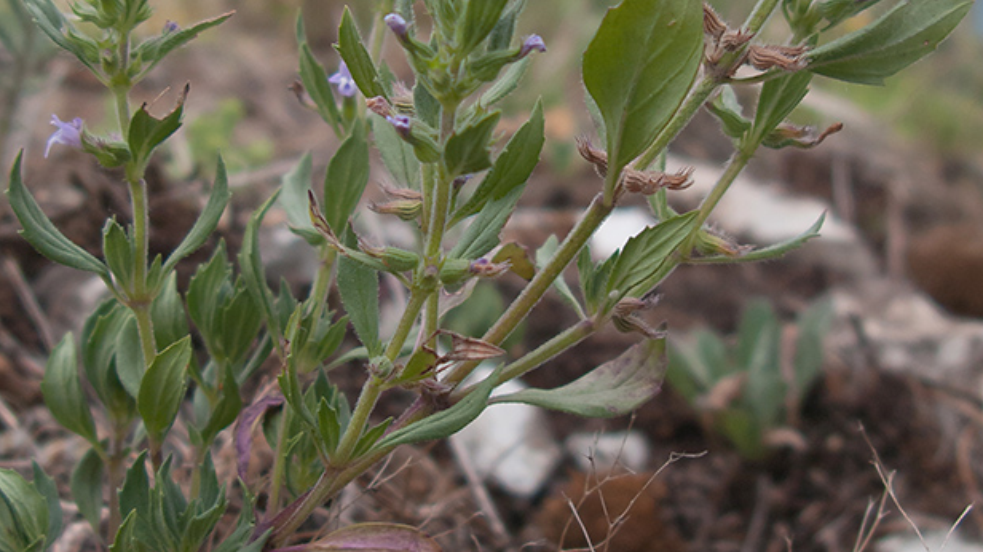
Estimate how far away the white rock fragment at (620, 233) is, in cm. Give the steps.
Edges: (592, 255), (650, 214)
Actual span ≈ 2.2 cm
Apparent span = √((650 - 592)² + (255 - 214)²) = 71 px
Focal length ≈ 1480 px
Depth = focal length · actual span / apparent span = 1480 · 2.2 / 71 = 45.9 cm
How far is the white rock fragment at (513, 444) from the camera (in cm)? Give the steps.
Edges: (483, 411), (544, 485)
Actual span ≈ 2.4 cm
Apparent span = √((544 - 483)² + (485 - 411)²) = 96 px
Depth = focal length · actual span / apparent span = 1480 · 2.4 / 96 = 37.0 cm
